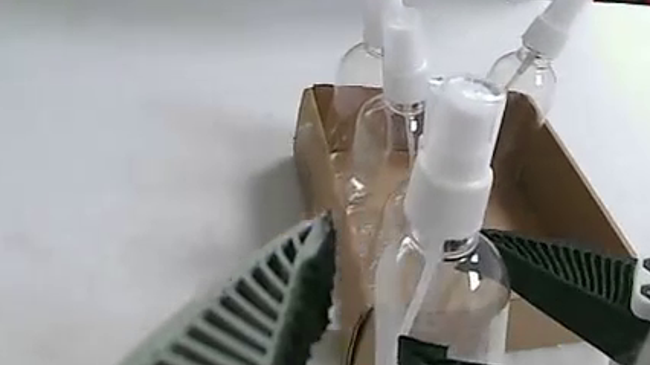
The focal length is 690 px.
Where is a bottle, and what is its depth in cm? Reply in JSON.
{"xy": [443, 283], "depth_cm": 19.1}
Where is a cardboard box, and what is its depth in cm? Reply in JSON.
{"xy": [540, 199], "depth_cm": 41.5}
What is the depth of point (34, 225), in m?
0.342
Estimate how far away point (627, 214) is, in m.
0.446
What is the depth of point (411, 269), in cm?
19.2
